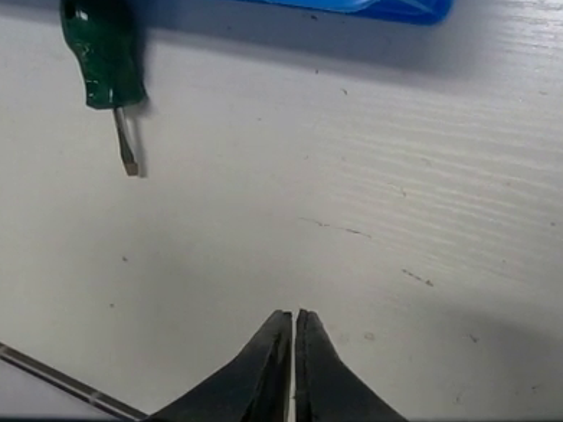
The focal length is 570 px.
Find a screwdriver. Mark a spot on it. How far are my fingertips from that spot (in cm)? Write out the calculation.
Where the fingertips would meet: at (294, 323), depth ~ 14.9 cm
Screwdriver: at (98, 22), depth ~ 26.6 cm
Ahead = object depth - fingertip depth = 26.6 - 14.9 = 11.7 cm
Right of the fingertips ~ -9.9 cm
Down from the fingertips ~ -13.0 cm
Straight-line distance = sqrt(ahead**2 + right**2 + down**2) = sqrt(11.7**2 + (-9.9)**2 + (-13.0)**2) = 20.1 cm
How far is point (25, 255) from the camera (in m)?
0.375
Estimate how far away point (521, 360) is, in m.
0.245
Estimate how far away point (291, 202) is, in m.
0.276
